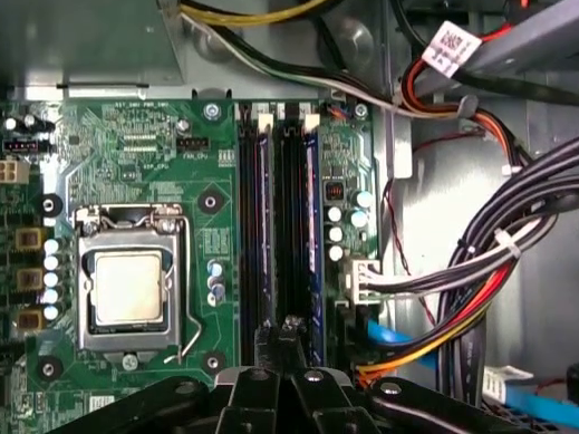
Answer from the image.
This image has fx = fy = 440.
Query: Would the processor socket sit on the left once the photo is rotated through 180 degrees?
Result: No.
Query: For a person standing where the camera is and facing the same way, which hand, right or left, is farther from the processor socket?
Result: Right.
